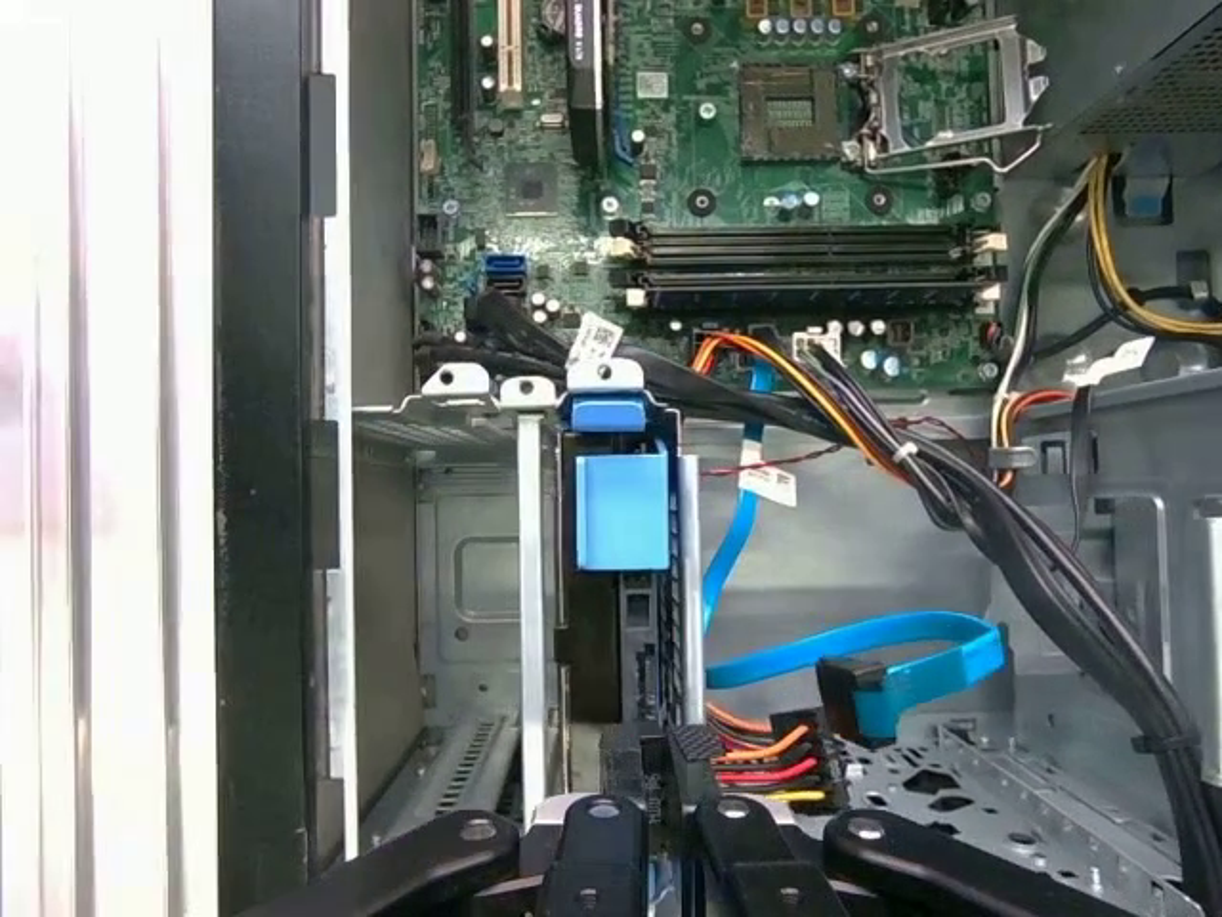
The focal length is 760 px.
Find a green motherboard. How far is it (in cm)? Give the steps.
Position in the image: (732, 100)
Edges: (419, 197), (993, 197)
Apparent size = 993 − 419 = 574 px
Real size ≈ 24.1 cm
Depth = focal length × real size ÷ apparent size = 760 × 24.1 ÷ 574 = 31.9 cm
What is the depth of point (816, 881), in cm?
9.1
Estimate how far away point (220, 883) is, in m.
0.153
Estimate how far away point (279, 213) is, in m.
0.158
